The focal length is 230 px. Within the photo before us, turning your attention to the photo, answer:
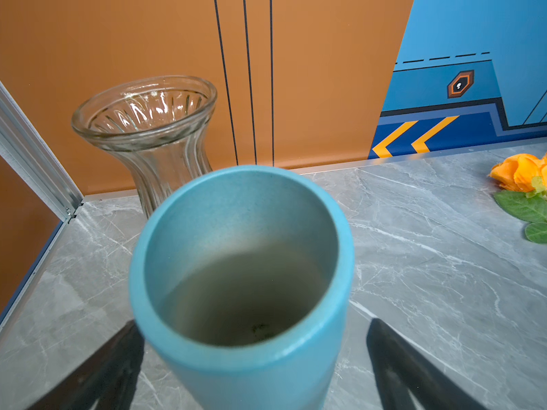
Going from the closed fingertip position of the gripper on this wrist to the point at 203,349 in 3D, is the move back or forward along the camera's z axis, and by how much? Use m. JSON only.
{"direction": "back", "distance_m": 0.042}

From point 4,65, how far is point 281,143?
0.425 m

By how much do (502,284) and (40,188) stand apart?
695 mm

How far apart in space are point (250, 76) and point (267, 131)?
0.094 metres

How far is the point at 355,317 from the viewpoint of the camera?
269mm

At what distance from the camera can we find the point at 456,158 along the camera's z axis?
0.470 meters

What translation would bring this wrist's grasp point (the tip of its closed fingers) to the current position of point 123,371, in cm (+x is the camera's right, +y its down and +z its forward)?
(-4.1, 0.2, -2.2)

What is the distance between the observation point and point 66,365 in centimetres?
23.1

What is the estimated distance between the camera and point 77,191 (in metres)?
0.430

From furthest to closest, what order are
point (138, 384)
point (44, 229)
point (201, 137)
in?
point (44, 229), point (138, 384), point (201, 137)

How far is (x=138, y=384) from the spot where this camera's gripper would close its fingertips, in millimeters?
215

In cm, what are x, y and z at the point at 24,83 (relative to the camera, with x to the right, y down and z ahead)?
(-36.4, -16.6, 30.3)

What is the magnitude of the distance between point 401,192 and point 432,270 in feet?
0.451

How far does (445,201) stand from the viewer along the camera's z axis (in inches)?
15.41

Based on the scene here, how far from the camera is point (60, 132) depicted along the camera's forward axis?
356mm

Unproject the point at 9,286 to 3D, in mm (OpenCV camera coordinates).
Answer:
(-395, 114, 314)

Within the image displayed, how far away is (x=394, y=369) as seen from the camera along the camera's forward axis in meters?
0.087

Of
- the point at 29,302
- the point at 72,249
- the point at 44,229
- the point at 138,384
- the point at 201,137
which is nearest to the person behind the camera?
the point at 201,137

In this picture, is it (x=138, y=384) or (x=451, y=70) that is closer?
(x=138, y=384)

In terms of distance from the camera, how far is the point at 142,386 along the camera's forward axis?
0.725 feet

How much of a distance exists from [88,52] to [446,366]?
21.62 inches

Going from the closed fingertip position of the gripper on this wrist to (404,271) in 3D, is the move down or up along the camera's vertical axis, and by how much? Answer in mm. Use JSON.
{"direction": "down", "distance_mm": 29}

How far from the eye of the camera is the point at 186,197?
0.289ft

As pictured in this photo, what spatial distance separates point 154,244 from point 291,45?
1.180 feet

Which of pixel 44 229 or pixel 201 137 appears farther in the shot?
pixel 44 229

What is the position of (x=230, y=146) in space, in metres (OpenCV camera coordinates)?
(-0.083, -0.105, 0.429)

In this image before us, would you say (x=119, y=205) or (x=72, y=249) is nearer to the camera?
(x=72, y=249)
